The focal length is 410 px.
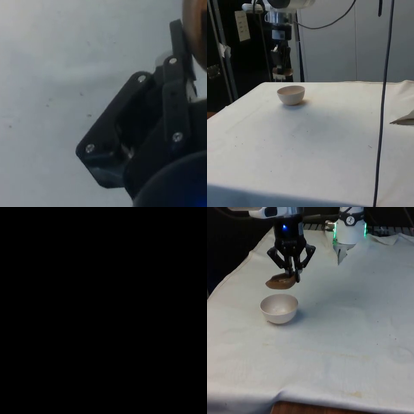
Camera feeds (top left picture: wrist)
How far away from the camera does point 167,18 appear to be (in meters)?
0.41

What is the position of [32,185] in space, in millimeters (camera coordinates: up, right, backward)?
(-117, -101, -612)

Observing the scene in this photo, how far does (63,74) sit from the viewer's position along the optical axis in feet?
1.57

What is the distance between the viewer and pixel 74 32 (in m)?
0.44

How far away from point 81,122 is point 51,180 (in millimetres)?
123

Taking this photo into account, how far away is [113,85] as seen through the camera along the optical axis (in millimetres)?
473

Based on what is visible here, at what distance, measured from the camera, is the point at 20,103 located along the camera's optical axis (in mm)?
518

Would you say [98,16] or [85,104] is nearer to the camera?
[98,16]

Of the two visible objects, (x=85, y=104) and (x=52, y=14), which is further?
(x=85, y=104)

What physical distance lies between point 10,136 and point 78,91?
0.13m

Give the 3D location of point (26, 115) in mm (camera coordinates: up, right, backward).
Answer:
(-15, -94, -529)

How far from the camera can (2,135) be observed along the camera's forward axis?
1.834ft

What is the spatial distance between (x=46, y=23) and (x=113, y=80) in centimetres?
9.5

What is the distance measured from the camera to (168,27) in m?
0.41

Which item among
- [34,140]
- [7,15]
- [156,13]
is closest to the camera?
[156,13]

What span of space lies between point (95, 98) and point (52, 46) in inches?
3.11

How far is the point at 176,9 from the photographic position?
401mm

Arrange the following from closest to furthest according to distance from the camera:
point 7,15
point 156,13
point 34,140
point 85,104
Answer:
point 156,13, point 7,15, point 85,104, point 34,140

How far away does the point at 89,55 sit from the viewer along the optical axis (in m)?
0.45

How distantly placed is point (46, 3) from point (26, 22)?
33mm

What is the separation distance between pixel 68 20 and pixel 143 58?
8.8 centimetres

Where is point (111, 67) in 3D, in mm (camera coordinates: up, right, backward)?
(40, 8, -459)
